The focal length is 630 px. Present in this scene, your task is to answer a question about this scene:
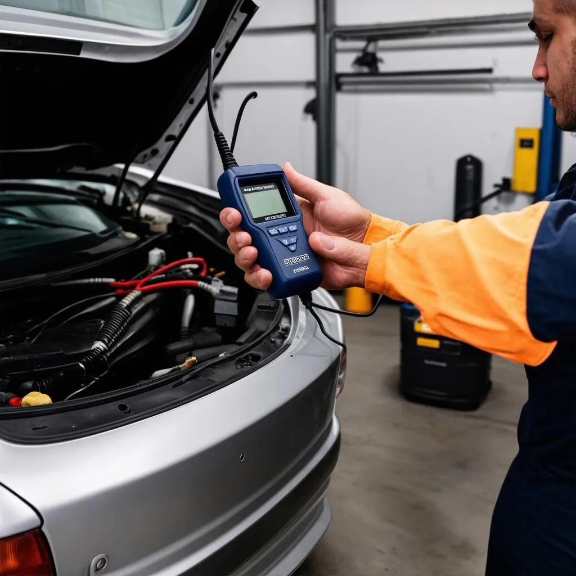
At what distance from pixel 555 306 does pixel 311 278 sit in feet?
1.50

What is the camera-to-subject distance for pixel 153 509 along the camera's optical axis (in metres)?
1.04

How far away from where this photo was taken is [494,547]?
1217 millimetres

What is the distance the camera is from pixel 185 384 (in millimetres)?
1268

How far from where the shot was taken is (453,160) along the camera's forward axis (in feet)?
15.2

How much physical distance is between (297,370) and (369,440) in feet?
4.84

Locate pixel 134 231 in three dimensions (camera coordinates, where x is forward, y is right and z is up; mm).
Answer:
(2299, -564, 207)

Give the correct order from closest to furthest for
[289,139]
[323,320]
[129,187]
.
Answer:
[323,320] < [129,187] < [289,139]

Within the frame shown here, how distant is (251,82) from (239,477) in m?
4.52

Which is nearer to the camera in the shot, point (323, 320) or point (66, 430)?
point (66, 430)

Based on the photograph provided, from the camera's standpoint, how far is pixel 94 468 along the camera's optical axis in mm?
993

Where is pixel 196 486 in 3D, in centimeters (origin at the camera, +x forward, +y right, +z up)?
(111, -16, -35)

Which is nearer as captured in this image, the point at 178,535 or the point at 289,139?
the point at 178,535

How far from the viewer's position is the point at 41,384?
1.33m

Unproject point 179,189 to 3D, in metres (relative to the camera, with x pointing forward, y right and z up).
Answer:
(2.55, -0.44, 0.40)

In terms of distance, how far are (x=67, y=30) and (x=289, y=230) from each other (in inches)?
30.0

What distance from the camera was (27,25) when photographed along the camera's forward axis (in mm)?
1363

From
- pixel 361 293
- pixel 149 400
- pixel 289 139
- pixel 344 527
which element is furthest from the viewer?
pixel 289 139

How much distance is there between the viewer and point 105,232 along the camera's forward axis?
2125 millimetres

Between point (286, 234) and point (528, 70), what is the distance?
380 cm

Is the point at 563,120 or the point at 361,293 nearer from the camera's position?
the point at 563,120

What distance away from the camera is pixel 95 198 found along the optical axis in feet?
8.14

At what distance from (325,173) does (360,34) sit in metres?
1.03
